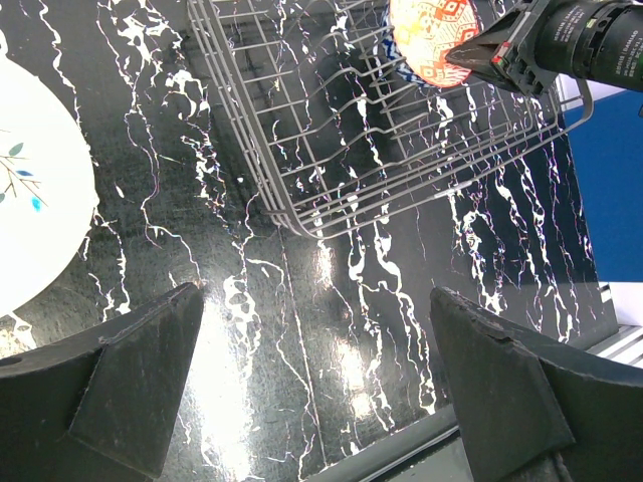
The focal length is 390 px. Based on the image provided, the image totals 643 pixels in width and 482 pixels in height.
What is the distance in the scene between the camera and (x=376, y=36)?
0.455 metres

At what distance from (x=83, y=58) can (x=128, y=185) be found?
0.108 metres

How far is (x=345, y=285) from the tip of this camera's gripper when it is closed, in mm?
257

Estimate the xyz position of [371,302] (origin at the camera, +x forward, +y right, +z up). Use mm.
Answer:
(417, 51, -62)

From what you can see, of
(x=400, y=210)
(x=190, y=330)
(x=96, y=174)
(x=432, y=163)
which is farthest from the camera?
(x=432, y=163)

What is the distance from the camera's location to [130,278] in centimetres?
31.4

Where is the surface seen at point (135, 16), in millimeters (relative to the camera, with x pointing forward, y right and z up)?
(335, -162, 197)

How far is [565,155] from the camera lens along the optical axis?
0.606 m

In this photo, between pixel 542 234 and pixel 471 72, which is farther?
pixel 542 234

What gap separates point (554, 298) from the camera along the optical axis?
22.13 inches

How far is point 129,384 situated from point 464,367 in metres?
0.091

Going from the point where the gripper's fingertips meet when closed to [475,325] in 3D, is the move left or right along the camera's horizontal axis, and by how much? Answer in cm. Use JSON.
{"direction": "right", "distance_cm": 4.4}

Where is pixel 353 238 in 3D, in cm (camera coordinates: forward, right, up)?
(41.4, 3.2, 0.7)

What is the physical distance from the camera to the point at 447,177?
48.7 cm

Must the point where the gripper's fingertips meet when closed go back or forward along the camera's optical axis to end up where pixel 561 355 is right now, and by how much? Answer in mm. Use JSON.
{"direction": "back", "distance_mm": 66}

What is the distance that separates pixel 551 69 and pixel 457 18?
0.119m

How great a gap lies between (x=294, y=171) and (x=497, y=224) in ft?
0.975

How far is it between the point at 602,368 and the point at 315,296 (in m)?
0.321

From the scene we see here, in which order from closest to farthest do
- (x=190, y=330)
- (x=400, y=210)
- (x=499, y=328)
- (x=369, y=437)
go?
(x=499, y=328), (x=190, y=330), (x=369, y=437), (x=400, y=210)

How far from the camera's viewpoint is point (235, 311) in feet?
1.152

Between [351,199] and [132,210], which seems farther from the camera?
[351,199]

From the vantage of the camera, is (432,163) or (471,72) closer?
(471,72)

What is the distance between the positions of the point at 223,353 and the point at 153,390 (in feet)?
0.812

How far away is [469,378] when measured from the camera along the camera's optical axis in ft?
0.368

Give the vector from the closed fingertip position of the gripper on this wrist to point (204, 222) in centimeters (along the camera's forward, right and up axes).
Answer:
(19.7, -10.3, 3.9)

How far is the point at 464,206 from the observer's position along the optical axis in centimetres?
49.4

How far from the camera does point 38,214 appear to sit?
283mm
